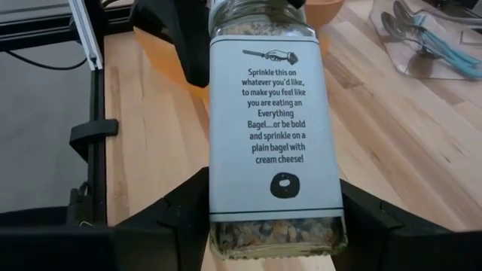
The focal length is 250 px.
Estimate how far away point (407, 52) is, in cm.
44.8
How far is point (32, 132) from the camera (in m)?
1.425
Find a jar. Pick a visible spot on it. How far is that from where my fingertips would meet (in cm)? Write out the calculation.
Where the fingertips would meet: at (265, 179), depth ≈ 10.9 cm
Jar: at (250, 236), depth ≈ 7.3 cm
Forward = object depth - fingertip depth = 7.3 - 10.9 = -3.6 cm
Right of the fingertips ≈ -0.8 cm
Down from the fingertips ≈ 1.1 cm
Distance = √(forward² + right² + down²) = √((-3.6)² + (-0.8)² + 1.1²) = 3.8 cm
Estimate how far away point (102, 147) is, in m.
0.325
